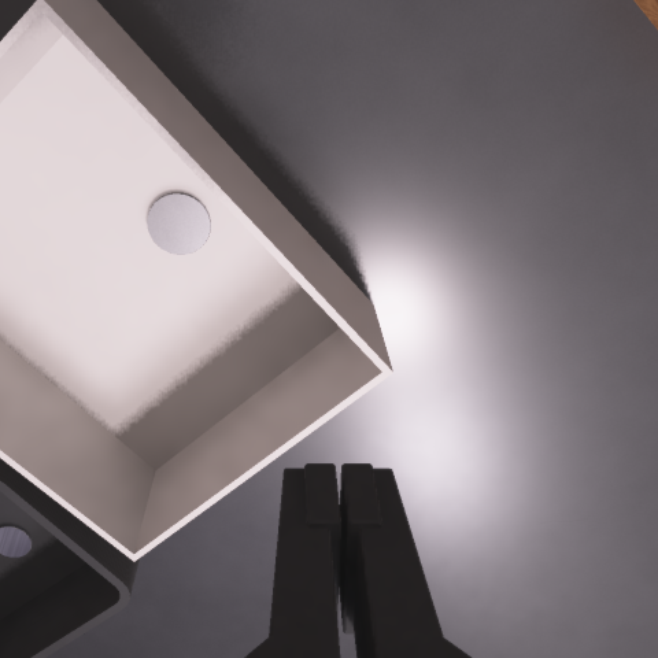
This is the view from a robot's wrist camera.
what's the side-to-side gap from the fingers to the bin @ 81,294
left by 9.1 cm
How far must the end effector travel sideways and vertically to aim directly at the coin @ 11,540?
left by 13.9 cm, down by 14.0 cm
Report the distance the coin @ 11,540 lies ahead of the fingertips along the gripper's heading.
14.8 cm
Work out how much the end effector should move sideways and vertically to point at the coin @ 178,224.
left by 5.1 cm, up by 1.6 cm
